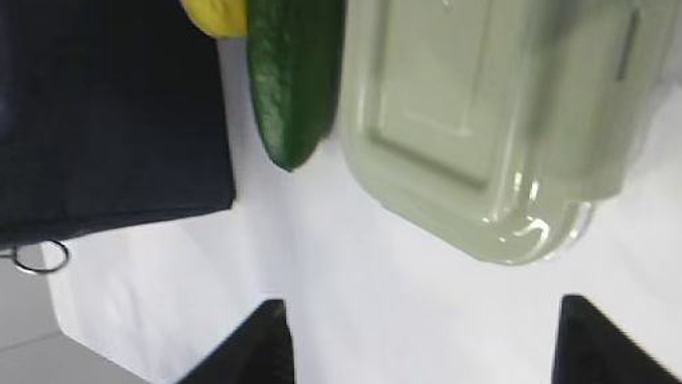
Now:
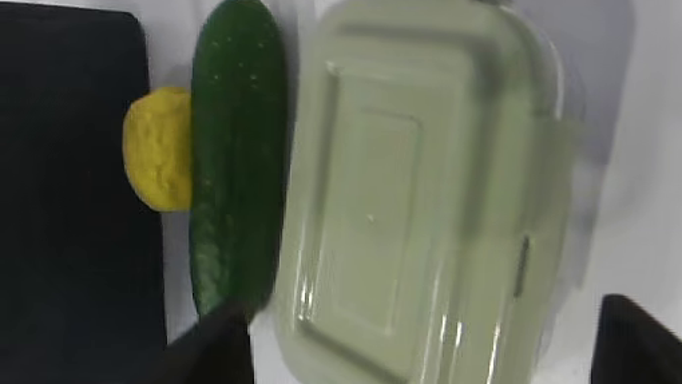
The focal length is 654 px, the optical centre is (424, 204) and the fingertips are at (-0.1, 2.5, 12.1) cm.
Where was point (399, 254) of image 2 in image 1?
[477, 47]
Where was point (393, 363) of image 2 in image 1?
[470, 165]
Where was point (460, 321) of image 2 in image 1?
[548, 116]
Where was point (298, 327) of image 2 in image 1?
[366, 135]
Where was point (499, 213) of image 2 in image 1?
out of view
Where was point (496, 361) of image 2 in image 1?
[590, 156]
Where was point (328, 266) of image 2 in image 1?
[396, 67]
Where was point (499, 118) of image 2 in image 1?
out of view
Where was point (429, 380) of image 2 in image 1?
[510, 182]
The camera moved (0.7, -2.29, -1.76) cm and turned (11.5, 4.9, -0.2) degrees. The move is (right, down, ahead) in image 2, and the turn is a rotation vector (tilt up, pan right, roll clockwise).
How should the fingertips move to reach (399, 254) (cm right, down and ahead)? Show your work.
Match in image 1: (477, 47)
Lens distortion: small
With the camera's turn undone = (477, 47) rotated by (-11.5, -4.9, 0.2) degrees = (420, 182)
Shift in y = 182 − 254 = -72 px
Pixels from centre = 182 − 204 = -22 px
Depth = (focal length × move down − pixels from centre × move ahead) ÷ shift = (654 × (-2.29) − (-22) × (-1.76)) ÷ (-72) = (-1497.66 − 38.72) ÷ (-72) = -1536.38 ÷ (-72) = 21.3 cm
Right of the camera = (x − centre x) × depth ÷ focal length = (399 − 424) × 21.3 ÷ 654 = -0.8 cm
Down from the camera = (y − centre y) × depth ÷ focal length = (254 − 204) × 21.3 ÷ 654 = 1.6 cm
From the fingertips = (right, down, depth) − fingertips = (-0.8, 1.6, 21.3) − (-0.1, 2.5, 12.1) = (-0.7, -0.9, 9.2) cm
Between the fingers? no
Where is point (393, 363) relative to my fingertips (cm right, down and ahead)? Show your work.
Match in image 1: (470, 165)
Lens distortion: small
With the camera's turn undone = (470, 165) rotated by (-11.5, -4.9, 0.2) degrees = (414, 297)
Shift in y = 297 − 363 = -66 px
Pixels from centre = 297 − 204 = 93 px
Depth = (focal length × move down − pixels from centre × move ahead) ÷ shift = (654 × (-2.29) − 93 × (-1.76)) ÷ (-66) = (-1497.66 − (-163.68)) ÷ (-66) = -1333.98 ÷ (-66) = 20.2 cm
Right of the camera = (x − centre x) × depth ÷ focal length = (393 − 424) × 20.2 ÷ 654 = -1.0 cm
Down from the camera = (y − centre y) × depth ÷ focal length = (363 − 204) × 20.2 ÷ 654 = 4.9 cm
From the fingertips = (right, down, depth) − fingertips = (-1.0, 4.9, 20.2) − (-0.1, 2.5, 12.1) = (-0.9, 2.4, 8.1) cm
Between the fingers? no
